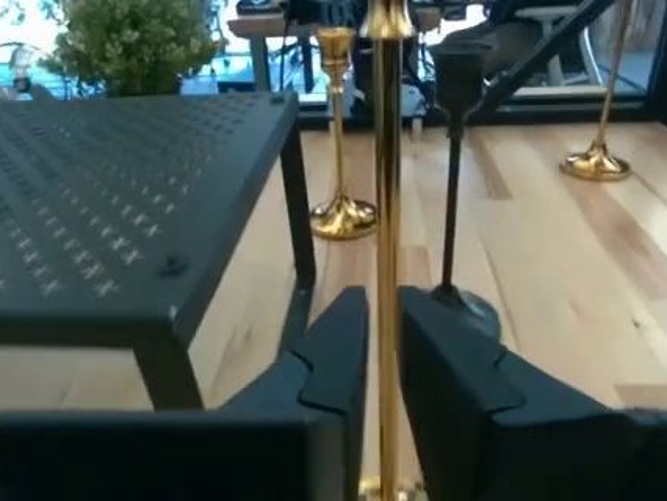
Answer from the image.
What's the planar correction from the current tool axis to the black holder at pixel (456,55)?

4.7 centimetres to the right and 4.9 centimetres up

Is the black perforated platform at pixel (39,219) leftwards compared to the claw?

yep

tcp to the short gold candlestick holder at pixel (342,218) along the approach axis, how far

approx. 33.6 centimetres

What is the projected distance from the fingertips to the black perforated platform at pixel (39,219) along the approach direction?

approx. 7.2 centimetres

Quick check: fingertips to the black holder at pixel (456,55), along the approach axis, how far?

approx. 16.5 centimetres

How far should you strafe to line up with the short gold candlestick holder at pixel (342,218)?

0.8 centimetres to the left

